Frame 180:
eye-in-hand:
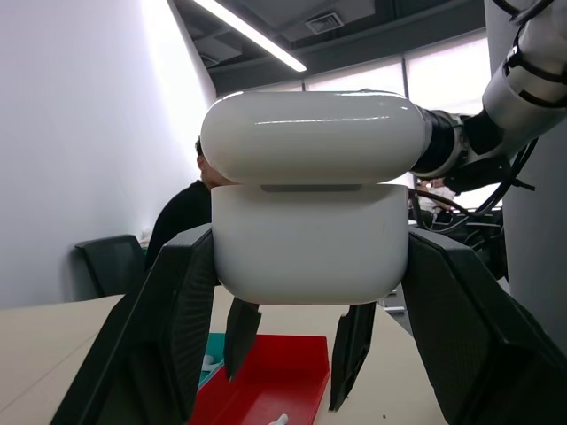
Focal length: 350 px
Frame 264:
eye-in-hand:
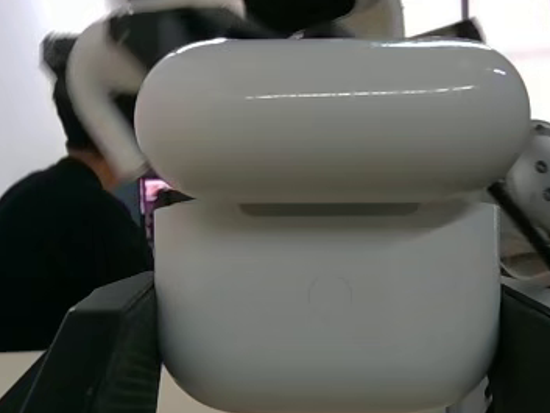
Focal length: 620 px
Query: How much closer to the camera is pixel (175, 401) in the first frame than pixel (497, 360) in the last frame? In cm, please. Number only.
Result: 2.5
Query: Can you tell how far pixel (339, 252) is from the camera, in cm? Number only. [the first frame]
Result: 8.4
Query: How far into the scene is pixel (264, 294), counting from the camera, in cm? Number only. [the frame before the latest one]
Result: 8.7
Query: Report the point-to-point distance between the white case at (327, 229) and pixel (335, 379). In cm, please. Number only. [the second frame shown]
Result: 2.1
